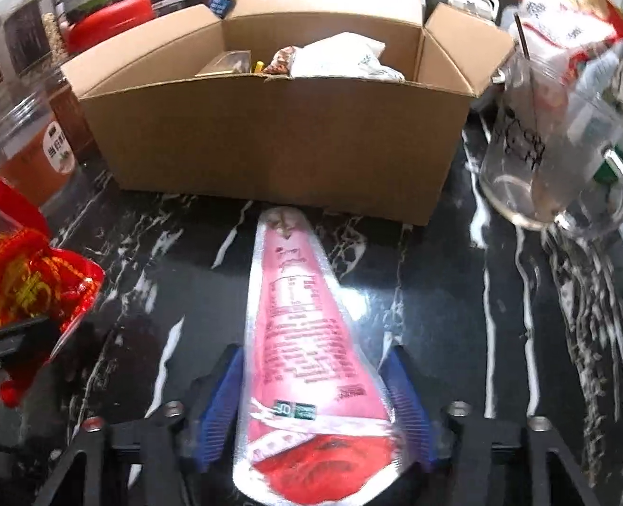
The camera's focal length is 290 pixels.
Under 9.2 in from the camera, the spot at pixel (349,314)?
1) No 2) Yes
2

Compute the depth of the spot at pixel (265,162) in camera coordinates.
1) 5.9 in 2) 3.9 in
1

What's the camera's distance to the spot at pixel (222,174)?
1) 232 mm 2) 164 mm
2

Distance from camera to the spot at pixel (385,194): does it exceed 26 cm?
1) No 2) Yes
1

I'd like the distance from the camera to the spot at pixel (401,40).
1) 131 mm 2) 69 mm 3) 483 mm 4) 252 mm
4

